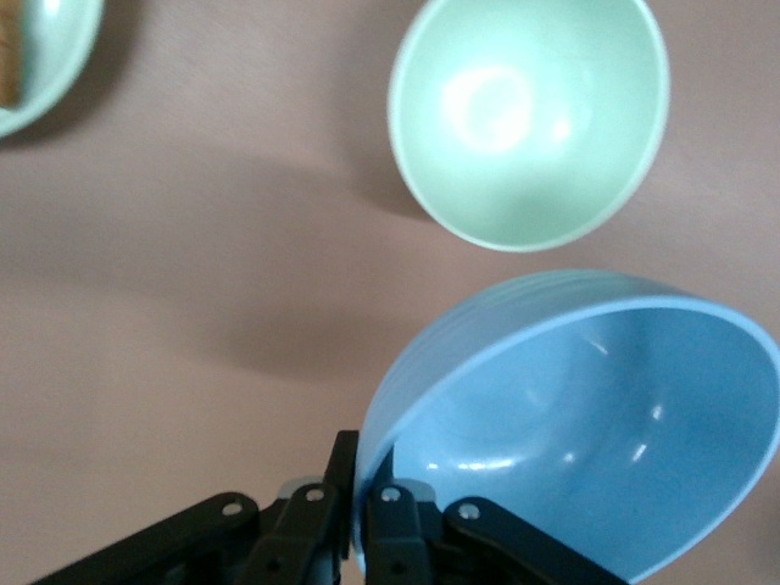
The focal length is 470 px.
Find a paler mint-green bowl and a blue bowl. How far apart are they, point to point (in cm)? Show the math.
Paler mint-green bowl: pixel (530, 122), depth ≈ 27.0 cm
Blue bowl: pixel (585, 428), depth ≈ 19.4 cm
Offset in the image plane ≈ 15.5 cm
Depth offset = 27.0 - 19.4 = 7.6 cm
Distance = sqrt(offset in the image plane^2 + depth offset^2) = sqrt(15.5^2 + 7.6^2) = 17.3 cm
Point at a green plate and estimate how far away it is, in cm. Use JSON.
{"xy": [49, 60], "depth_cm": 23.9}
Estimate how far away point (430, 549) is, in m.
0.107
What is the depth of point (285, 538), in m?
0.094
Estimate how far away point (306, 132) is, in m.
0.271
